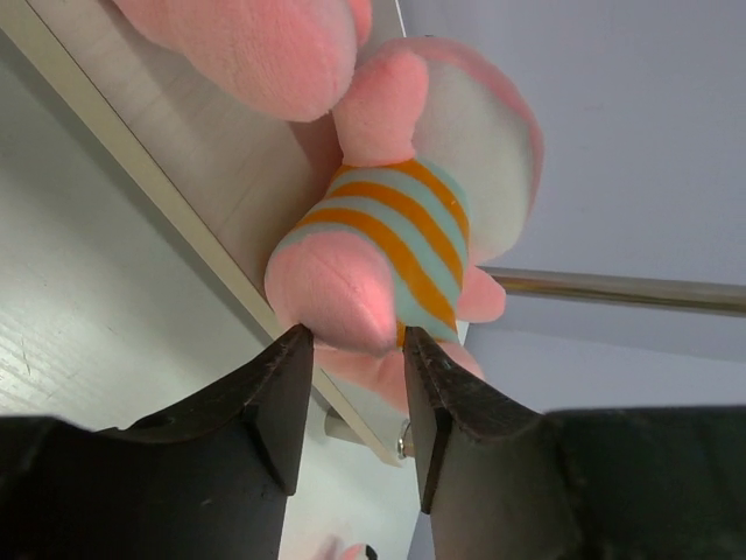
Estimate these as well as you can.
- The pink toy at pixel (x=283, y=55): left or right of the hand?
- left
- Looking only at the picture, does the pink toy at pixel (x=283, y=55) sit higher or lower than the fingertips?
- higher
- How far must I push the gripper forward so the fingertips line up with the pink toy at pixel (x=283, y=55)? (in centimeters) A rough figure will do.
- approx. 1 centimeter
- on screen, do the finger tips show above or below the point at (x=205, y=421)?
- above
